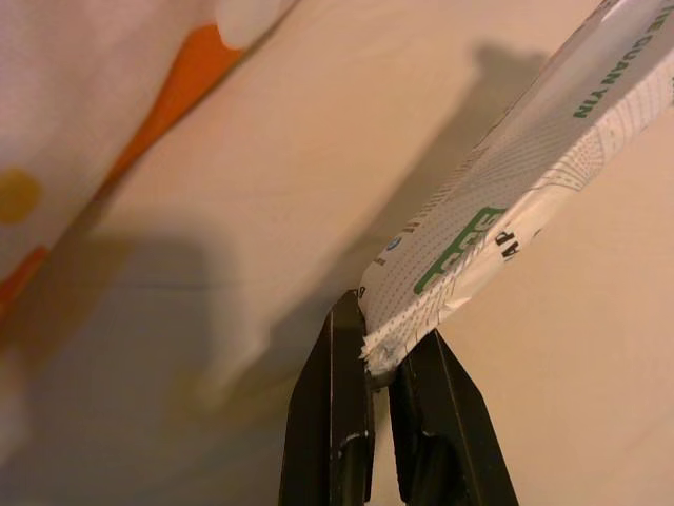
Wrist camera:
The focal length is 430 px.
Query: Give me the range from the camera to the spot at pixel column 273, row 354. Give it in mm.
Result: Approximately 100 millimetres.
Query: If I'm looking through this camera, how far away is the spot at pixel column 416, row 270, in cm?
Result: 7.9 centimetres or so.
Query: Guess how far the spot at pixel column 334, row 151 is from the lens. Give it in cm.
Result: I'd say 12.3 centimetres.
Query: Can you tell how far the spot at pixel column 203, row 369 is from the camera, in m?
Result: Estimated at 0.097 metres.
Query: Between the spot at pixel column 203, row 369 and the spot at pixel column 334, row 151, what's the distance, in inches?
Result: It comes to 2.7 inches.
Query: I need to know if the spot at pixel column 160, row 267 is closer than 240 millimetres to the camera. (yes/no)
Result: Yes.
